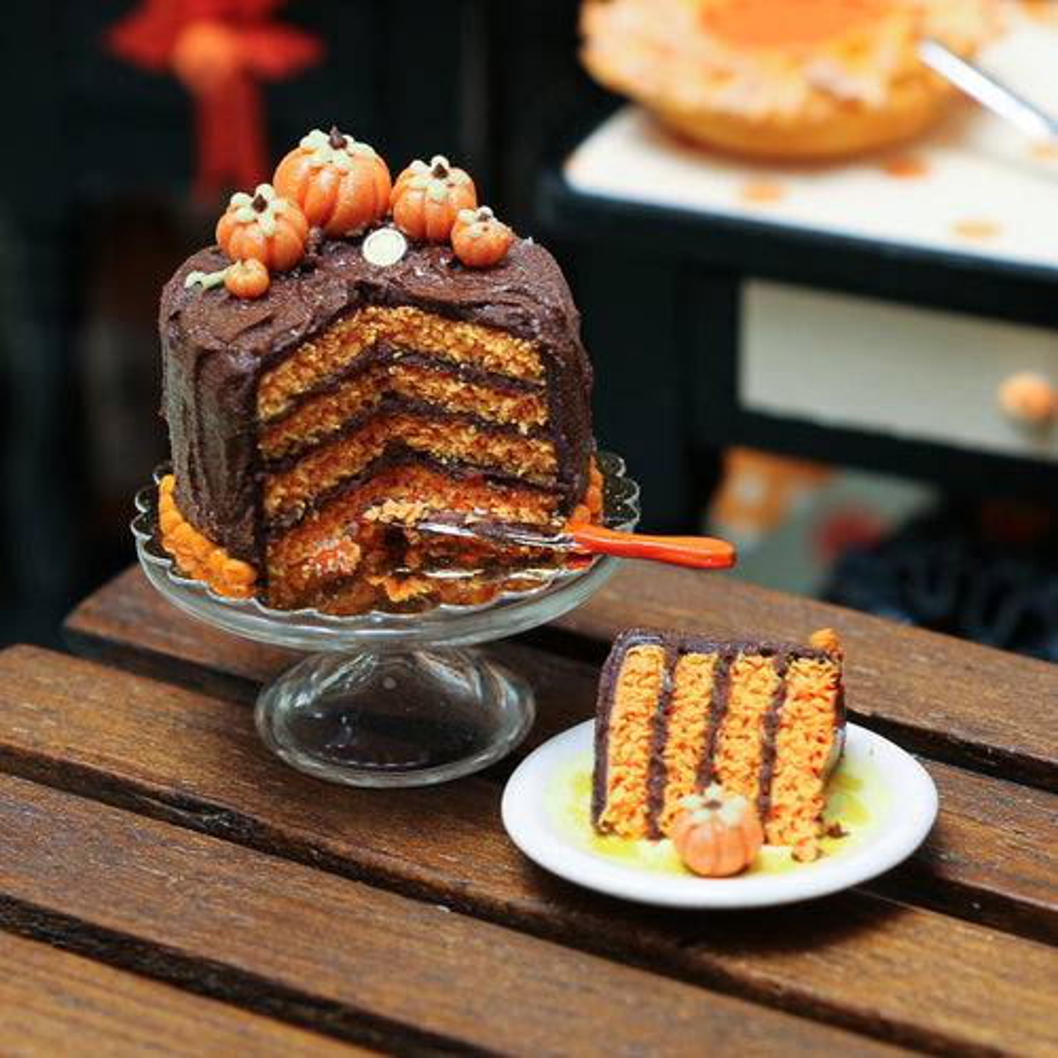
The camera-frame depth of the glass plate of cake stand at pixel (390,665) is 0.169 meters.
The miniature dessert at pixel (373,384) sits 0.164 meters from the camera.
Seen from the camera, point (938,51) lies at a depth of 0.212 meters.
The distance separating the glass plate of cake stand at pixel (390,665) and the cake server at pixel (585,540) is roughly 0.018 meters.
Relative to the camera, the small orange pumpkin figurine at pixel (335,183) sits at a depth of 0.158 meters.
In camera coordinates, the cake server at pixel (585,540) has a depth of 0.157 meters.
